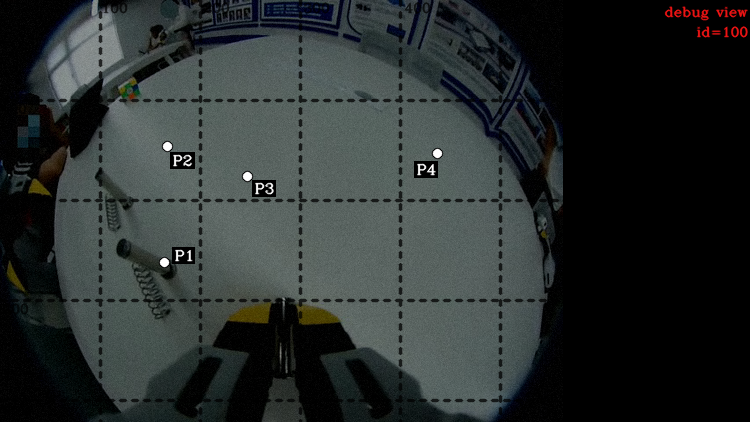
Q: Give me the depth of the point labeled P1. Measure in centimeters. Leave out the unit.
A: 11.6
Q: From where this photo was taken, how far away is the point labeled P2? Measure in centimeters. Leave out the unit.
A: 19.0
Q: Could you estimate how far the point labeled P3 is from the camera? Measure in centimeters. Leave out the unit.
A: 17.0
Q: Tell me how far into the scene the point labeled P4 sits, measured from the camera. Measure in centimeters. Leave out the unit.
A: 21.4
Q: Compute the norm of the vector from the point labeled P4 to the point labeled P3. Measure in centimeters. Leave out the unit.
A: 29.5
